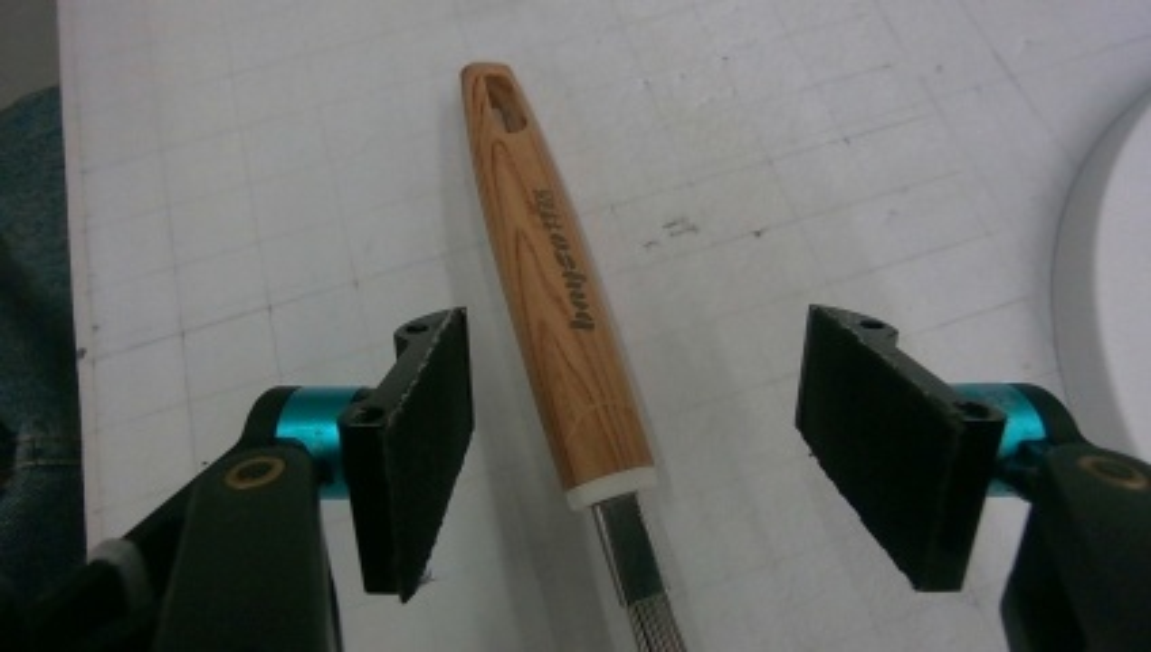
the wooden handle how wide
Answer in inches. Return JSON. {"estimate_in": 0.8}
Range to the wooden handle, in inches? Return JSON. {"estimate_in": 4.9}
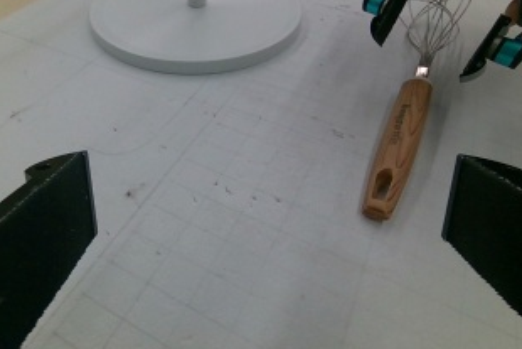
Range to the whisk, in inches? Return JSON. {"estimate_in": 15.5}
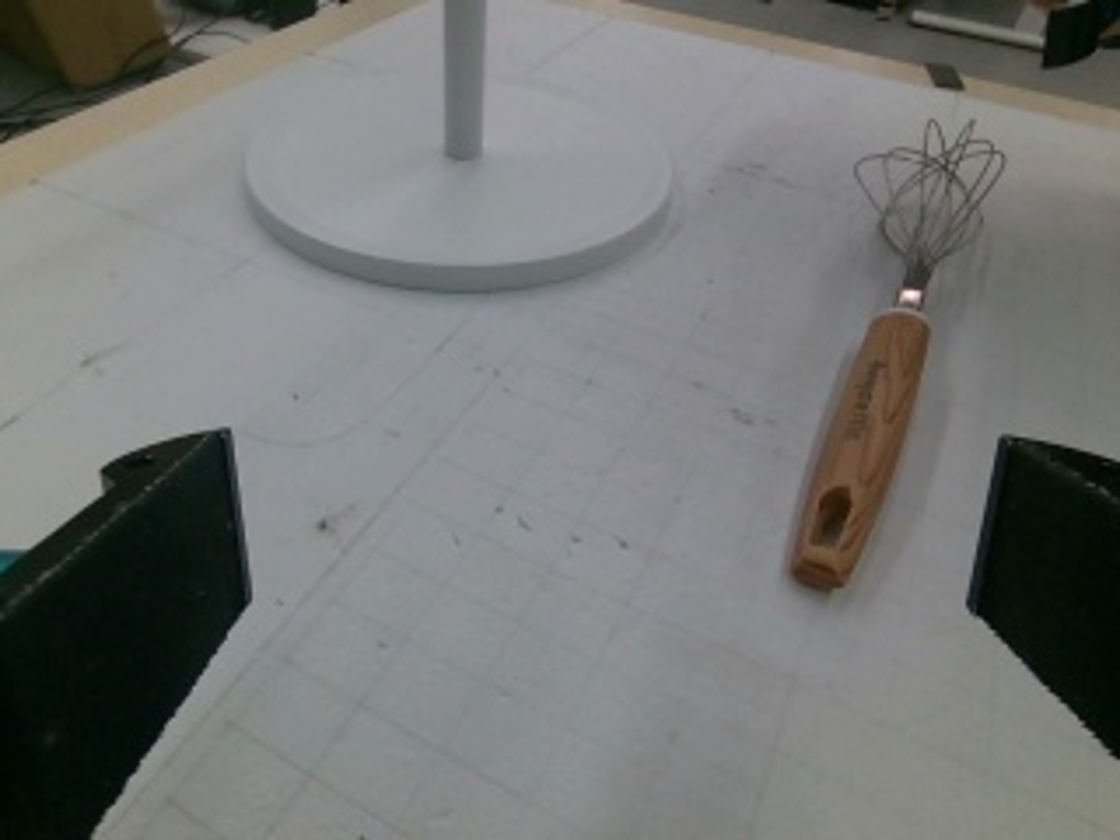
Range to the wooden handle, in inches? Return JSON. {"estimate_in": 9.0}
